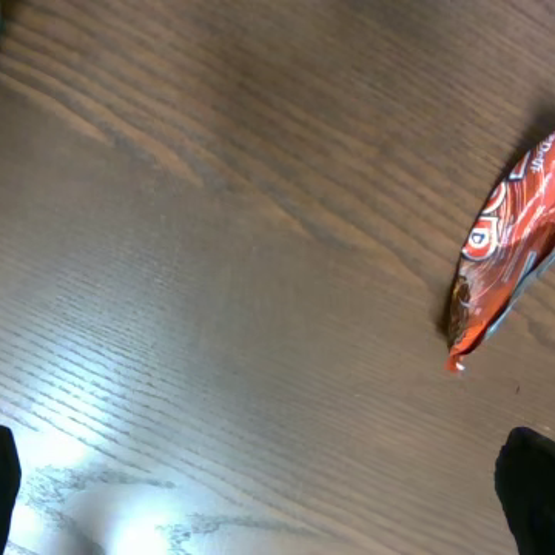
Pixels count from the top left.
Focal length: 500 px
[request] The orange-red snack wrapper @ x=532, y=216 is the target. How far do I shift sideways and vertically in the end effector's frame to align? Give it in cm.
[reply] Right by 17 cm; down by 3 cm.
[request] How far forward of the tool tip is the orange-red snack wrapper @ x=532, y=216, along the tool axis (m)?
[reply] 0.23 m.
